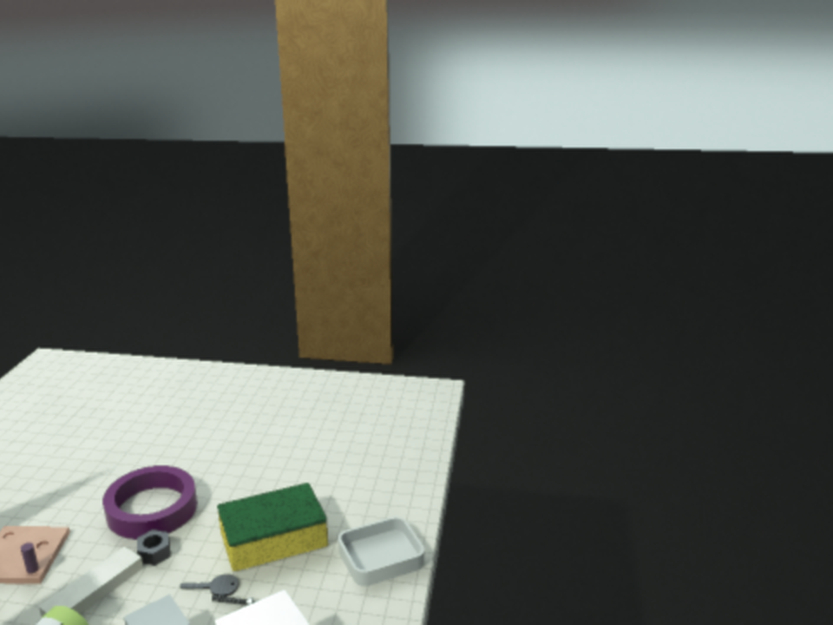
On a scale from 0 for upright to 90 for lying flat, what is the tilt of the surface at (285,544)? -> 0°
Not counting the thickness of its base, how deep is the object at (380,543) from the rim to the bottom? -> 0.6 inches
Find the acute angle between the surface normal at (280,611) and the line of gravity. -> 0°
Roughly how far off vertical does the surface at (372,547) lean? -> 90°
